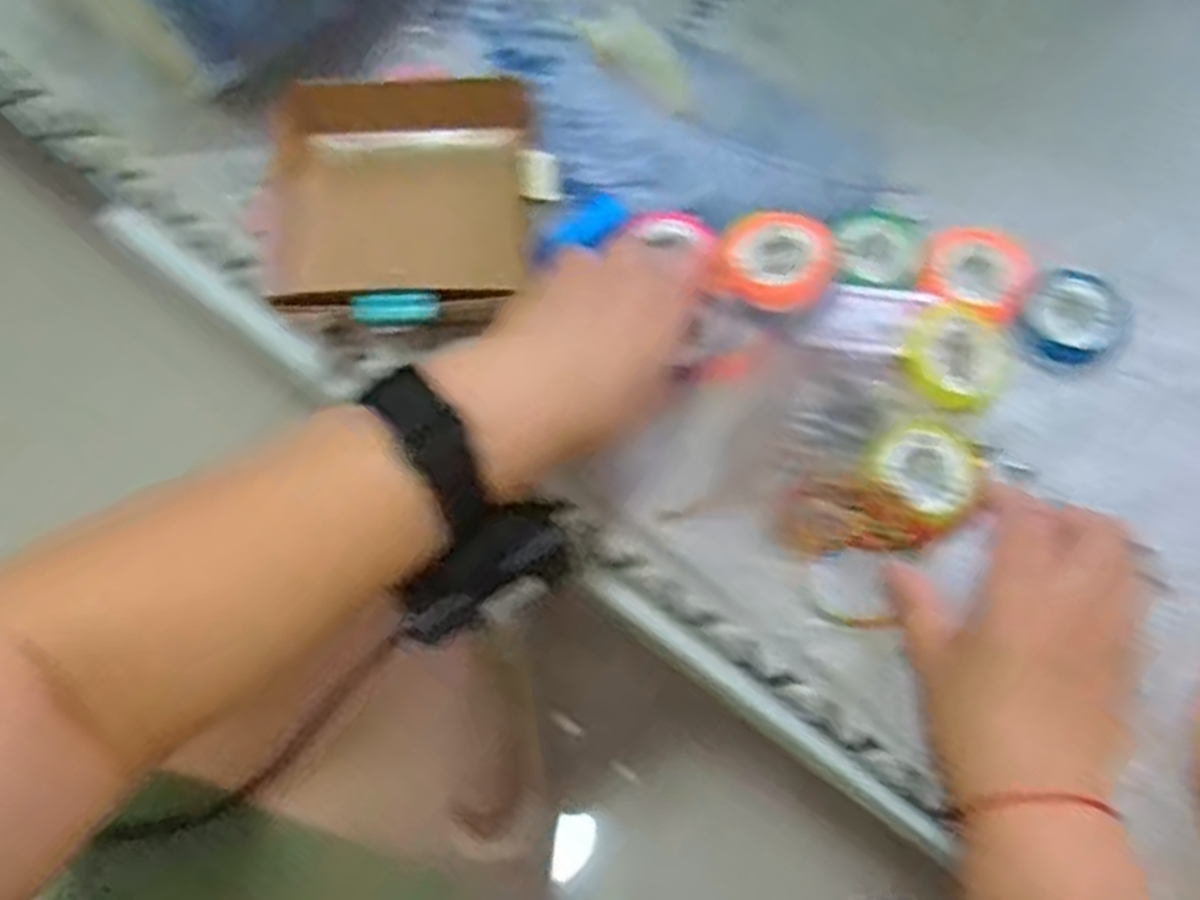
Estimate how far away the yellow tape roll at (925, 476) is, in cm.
48.5
